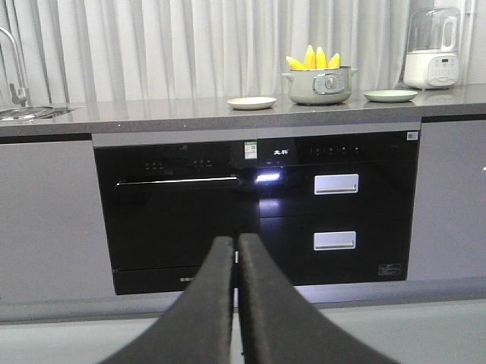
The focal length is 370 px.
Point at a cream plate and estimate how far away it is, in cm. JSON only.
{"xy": [252, 103], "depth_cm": 140.6}
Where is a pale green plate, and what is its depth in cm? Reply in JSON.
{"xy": [389, 95], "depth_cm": 143.5}
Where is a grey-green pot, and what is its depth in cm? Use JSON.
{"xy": [319, 84], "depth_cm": 139.1}
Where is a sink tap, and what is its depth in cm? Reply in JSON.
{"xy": [21, 93], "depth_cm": 173.9}
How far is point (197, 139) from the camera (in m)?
1.343
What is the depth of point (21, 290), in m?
1.483
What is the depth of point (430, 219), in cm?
145.4
